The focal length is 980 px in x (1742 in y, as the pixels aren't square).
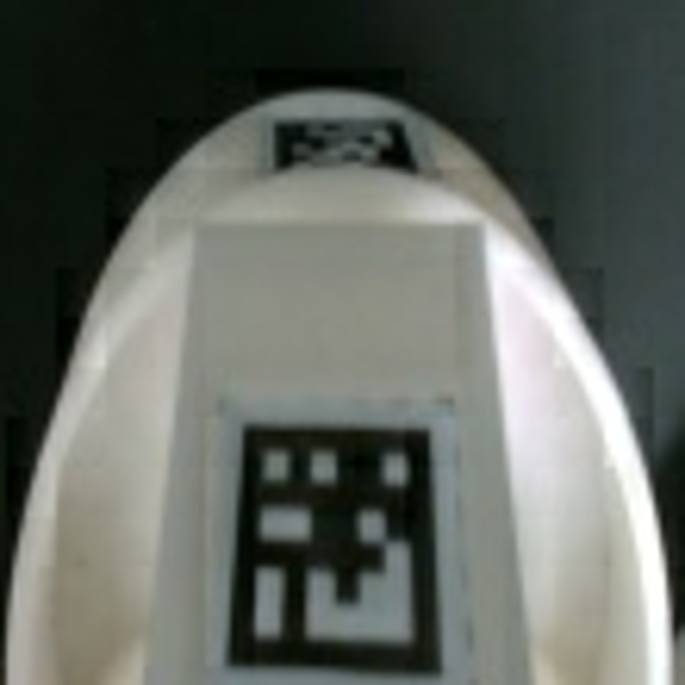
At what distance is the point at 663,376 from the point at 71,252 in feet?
0.335

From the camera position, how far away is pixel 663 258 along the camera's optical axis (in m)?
0.172

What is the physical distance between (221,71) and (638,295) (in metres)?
0.074

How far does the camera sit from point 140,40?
15.7 centimetres

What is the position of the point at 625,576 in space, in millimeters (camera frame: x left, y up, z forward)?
(-45, -21, 159)

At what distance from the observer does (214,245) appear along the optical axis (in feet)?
0.336

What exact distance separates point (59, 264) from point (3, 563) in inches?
1.31

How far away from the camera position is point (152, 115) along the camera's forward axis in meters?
0.159

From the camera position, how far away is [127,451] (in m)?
0.153

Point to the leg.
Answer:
[339, 457]

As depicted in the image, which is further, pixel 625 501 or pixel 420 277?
pixel 625 501

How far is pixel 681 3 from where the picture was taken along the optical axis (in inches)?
6.49

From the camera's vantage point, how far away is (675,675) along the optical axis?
180 mm

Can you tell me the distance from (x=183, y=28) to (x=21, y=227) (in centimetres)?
3.3

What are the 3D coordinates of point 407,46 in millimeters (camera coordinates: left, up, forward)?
(-10, 27, 162)

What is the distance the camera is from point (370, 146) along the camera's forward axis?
15.0cm

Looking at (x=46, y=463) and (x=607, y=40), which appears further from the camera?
(x=607, y=40)

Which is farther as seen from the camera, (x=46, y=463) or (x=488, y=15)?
(x=488, y=15)
